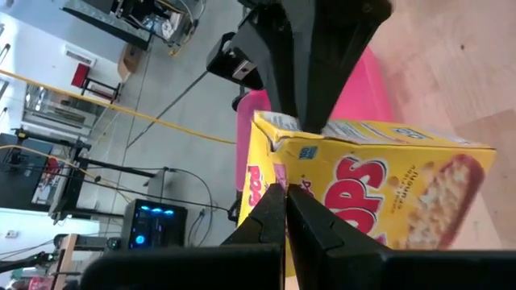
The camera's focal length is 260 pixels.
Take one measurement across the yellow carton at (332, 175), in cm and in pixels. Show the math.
True size ≈ 12.8 cm
Endpoints: (247, 162), (473, 198)
Size in pixels = √((473 − 247)² + (198 − 162)²) = 229 px
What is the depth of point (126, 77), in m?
6.078
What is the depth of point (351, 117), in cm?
38.7
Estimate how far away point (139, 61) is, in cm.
609.1
